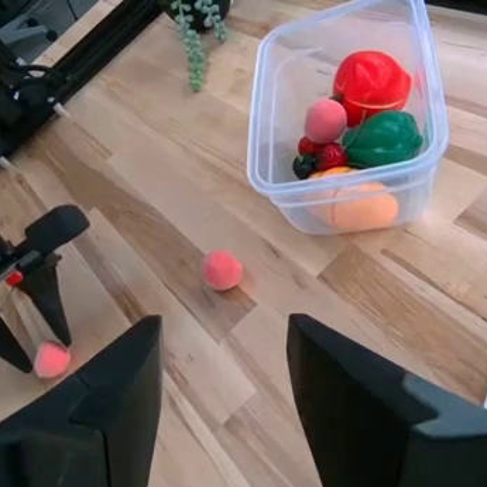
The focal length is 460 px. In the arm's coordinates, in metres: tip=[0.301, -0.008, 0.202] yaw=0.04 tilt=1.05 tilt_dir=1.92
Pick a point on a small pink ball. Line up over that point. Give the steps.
Small pink ball: at (222, 273)
Going straight down, the gripper lands at: (381, 478)
Gap right in the image ≈ -0.082 m
Gap up in the image ≈ 0.150 m
Image right, in the arm's axes = (cos(yaw), sin(yaw)) = (cos(0.04), sin(0.04)) = (0.999, 0.040)
Image up, in the arm's axes = (-sin(yaw), cos(yaw)) = (-0.040, 0.999)
Move = gap right × image right + gap up × image up = -0.082 × (0.999, 0.040) + 0.150 × (-0.040, 0.999) = (-0.088, 0.147) m
Target = tip + move = (0.301, -0.008) + (-0.088, 0.147) = (0.213, 0.139) m
Length of the move = √((-0.088)² + 0.147²) = 0.171 m
Lined up before moving (within 0.02 m)? 0.171 ≥ 0.02, so no
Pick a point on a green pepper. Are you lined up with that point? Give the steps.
Green pepper: at (381, 143)
Going straight down, the gripper lands at: (381, 478)
Gap right in the image ≈ 0.055 m
Gap up in the image ≈ 0.205 m
Image right, in the arm's axes = (cos(yaw), sin(yaw)) = (cos(0.04), sin(0.04)) = (0.999, 0.040)
Image up, in the arm's axes = (-sin(yaw), cos(yaw)) = (-0.040, 0.999)
Move = gap right × image right + gap up × image up = 0.055 × (0.999, 0.040) + 0.205 × (-0.040, 0.999) = (0.047, 0.207) m
Target = tip + move = (0.301, -0.008) + (0.047, 0.207) = (0.348, 0.199) m
Length of the move = √(0.047² + 0.207²) = 0.212 m
Lined up (within 0.02 m)? 0.212 ≥ 0.02, so no
